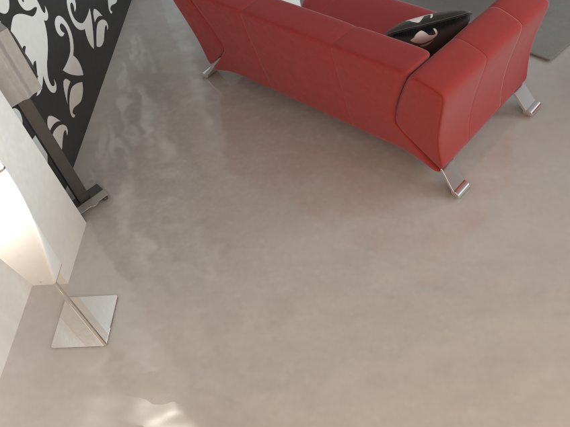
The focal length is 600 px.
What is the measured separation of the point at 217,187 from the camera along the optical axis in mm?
3310

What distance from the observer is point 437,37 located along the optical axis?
9.33 ft

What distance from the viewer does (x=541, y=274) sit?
8.73ft

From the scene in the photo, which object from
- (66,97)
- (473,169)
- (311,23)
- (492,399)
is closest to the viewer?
(492,399)

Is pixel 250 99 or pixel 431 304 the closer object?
pixel 431 304

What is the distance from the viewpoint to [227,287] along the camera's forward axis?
287cm

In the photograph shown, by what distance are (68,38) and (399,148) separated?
6.97ft

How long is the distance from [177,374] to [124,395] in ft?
0.81

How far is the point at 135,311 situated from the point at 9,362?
632mm

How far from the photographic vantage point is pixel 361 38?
2.74 meters

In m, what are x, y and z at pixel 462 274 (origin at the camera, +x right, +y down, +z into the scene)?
(0.80, 0.28, 2.72)

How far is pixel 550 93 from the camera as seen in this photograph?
3.39 meters

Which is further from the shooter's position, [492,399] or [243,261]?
[243,261]

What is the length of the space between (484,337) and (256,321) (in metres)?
0.99

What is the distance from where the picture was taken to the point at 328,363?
254 centimetres

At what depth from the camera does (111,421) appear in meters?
2.51

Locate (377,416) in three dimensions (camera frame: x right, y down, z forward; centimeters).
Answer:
(37, 81, 236)

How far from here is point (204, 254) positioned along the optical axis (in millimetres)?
3018

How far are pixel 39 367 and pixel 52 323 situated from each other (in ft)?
0.76

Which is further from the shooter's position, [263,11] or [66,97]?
[66,97]

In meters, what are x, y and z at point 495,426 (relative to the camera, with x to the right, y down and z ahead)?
(0.80, 0.81, 2.27)

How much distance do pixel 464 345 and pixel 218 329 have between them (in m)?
1.08

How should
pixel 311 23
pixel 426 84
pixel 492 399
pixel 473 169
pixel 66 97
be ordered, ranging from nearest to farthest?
pixel 492 399
pixel 426 84
pixel 311 23
pixel 473 169
pixel 66 97
